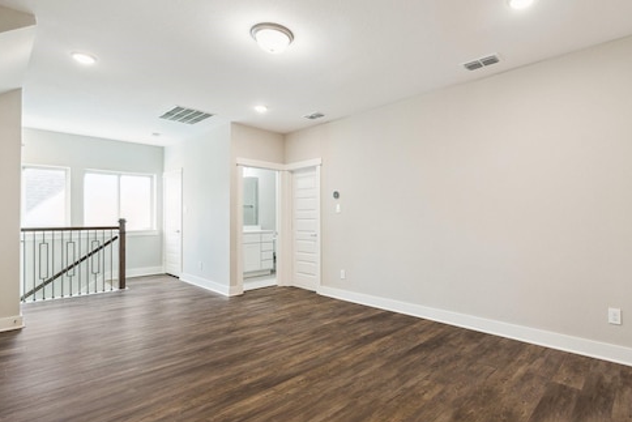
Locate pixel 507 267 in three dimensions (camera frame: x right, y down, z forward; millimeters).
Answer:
(2037, 595, 3248)

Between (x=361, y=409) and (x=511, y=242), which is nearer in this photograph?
(x=361, y=409)

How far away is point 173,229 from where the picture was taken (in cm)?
742

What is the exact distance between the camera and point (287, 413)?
6.85 ft

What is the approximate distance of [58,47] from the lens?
131 inches

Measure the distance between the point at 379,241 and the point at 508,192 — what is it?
6.04 ft

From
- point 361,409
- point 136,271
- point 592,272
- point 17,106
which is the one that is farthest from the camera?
point 136,271

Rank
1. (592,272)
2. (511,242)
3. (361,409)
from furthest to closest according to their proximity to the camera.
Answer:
(511,242) → (592,272) → (361,409)

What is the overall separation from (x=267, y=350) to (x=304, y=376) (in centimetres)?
67

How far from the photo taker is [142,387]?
2.53 meters

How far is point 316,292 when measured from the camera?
5.51 m

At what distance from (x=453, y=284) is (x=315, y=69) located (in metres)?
2.88

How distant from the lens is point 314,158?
18.5 feet

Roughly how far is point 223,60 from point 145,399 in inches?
118

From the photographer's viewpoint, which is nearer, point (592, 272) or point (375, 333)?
point (592, 272)

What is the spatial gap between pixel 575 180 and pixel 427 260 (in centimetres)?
179

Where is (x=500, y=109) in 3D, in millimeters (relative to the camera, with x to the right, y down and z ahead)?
(2013, -1101, 3356)

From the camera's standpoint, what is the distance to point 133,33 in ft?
9.86

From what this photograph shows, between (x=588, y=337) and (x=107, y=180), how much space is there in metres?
8.33

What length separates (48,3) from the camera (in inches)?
105

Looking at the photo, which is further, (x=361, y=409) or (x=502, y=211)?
(x=502, y=211)

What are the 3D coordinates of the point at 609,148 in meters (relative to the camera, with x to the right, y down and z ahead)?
(2.59, -0.55, 2.63)

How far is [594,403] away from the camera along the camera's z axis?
199cm
